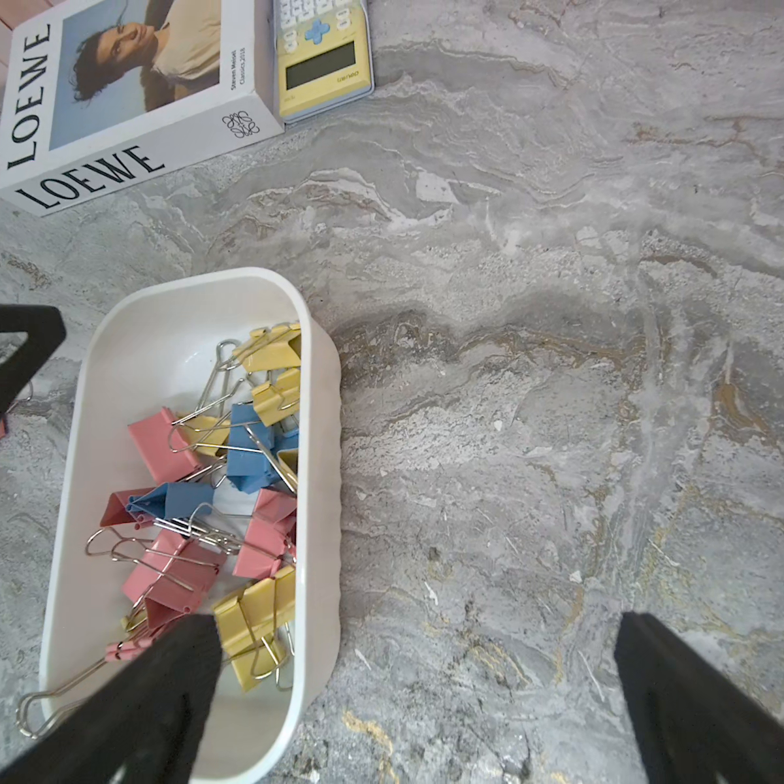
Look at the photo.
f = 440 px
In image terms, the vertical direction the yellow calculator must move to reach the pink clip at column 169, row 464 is down.
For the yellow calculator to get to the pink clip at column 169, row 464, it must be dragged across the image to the left.
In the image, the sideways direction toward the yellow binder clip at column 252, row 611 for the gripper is left.
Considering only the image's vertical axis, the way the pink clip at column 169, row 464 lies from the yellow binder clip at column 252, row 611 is up.
